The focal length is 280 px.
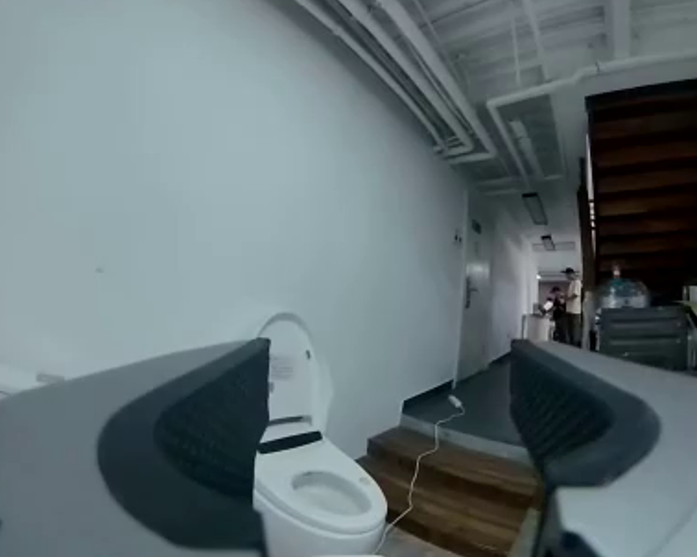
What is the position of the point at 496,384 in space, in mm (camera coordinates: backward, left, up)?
(-2677, -1495, -1177)

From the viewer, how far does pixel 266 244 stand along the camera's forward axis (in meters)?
1.197

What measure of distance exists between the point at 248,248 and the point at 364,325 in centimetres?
83.7

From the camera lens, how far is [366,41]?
1291 mm

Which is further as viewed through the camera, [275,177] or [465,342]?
[465,342]

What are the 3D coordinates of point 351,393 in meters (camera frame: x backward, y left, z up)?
(-1.626, -0.006, -0.669)

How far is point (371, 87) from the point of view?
5.209 ft

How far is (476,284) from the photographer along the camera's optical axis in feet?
9.939

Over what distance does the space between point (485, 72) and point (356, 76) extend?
1017mm

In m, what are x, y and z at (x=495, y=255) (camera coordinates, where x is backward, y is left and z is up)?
(-3.572, -2.045, 0.260)

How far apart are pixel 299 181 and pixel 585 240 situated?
10.658ft

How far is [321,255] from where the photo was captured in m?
1.422

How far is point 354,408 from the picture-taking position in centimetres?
165.4

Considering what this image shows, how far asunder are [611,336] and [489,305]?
226.9 centimetres

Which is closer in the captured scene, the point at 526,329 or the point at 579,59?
the point at 579,59

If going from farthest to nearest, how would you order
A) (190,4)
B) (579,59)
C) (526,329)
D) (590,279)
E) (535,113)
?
(526,329) → (590,279) → (535,113) → (579,59) → (190,4)

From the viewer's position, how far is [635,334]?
1.067 metres

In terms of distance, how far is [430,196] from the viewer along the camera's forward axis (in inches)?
86.41

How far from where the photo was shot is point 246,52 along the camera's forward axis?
97.6 centimetres

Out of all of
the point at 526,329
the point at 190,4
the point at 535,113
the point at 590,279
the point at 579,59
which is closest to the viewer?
the point at 190,4

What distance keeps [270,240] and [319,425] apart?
2.733 ft

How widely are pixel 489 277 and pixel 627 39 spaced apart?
9.872 feet

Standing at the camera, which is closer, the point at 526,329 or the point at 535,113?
the point at 535,113
